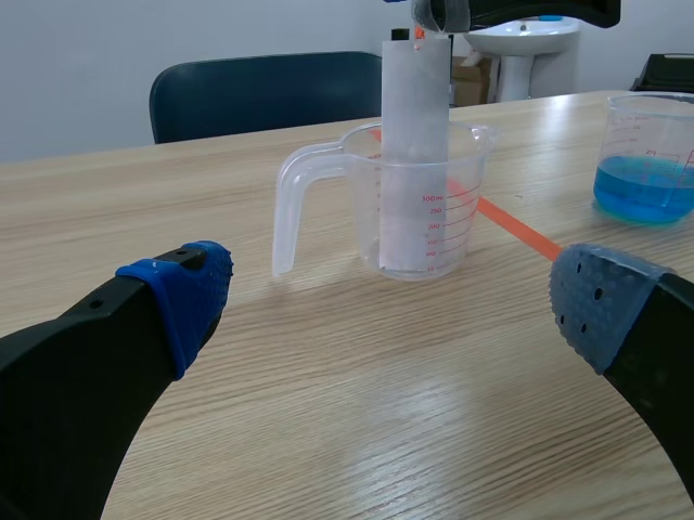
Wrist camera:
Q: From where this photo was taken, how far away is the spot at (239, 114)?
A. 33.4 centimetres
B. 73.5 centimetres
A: B.
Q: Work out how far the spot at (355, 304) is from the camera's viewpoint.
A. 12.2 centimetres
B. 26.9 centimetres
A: B.
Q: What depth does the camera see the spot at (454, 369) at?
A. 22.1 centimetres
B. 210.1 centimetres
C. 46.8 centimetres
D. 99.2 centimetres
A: A.
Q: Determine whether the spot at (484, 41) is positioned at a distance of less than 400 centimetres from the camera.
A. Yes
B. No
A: A.
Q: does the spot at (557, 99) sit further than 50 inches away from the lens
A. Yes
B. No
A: B.
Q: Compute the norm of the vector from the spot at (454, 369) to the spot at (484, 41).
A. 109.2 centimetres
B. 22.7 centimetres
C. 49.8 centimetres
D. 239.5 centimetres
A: D.
